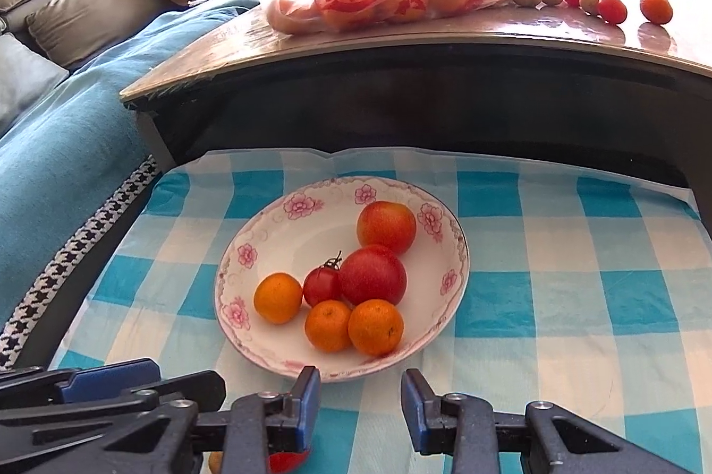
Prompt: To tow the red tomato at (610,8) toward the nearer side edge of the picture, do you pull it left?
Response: No.

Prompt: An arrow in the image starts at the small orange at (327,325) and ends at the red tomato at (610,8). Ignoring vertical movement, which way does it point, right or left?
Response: Right.

